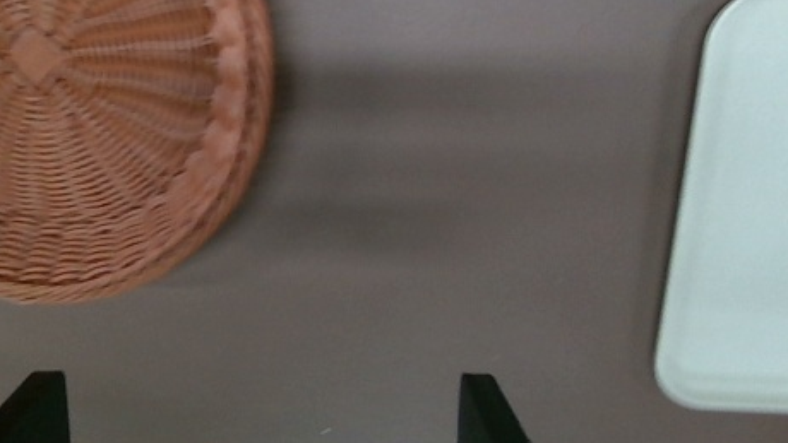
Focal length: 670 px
vertical offset of the basket at pixel <14, 24> from the tool axis in the gripper's frame? Round it. Reply in plain English. Roughly 10 cm up.
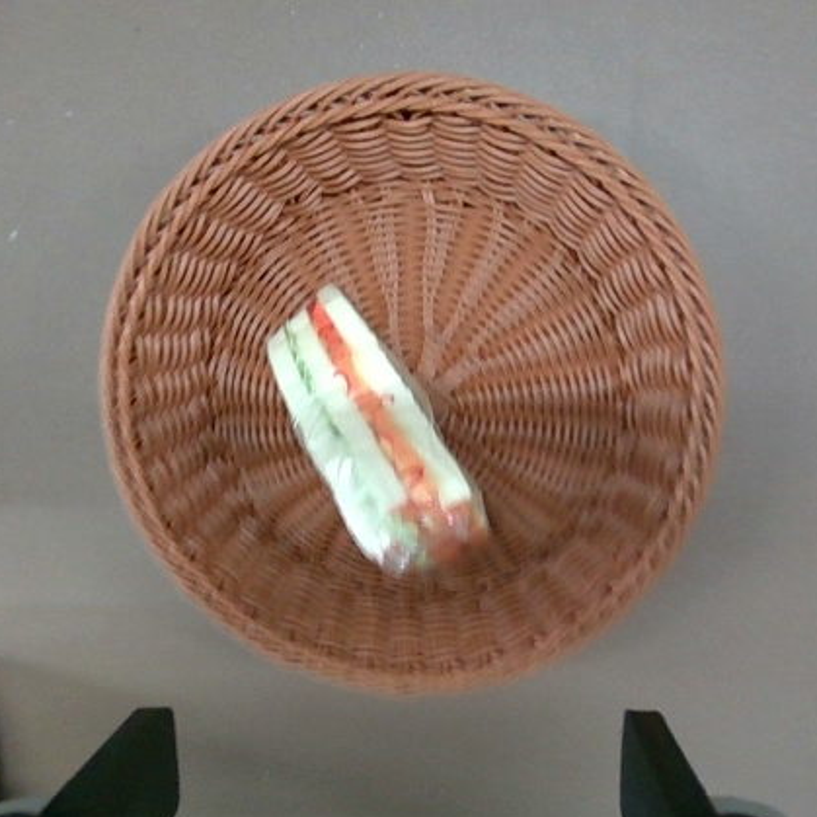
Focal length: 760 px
vertical offset of the sandwich at pixel <375, 433> from the tool axis in the gripper's frame? Round it. Reply in plain English. Roughly 5 cm up.
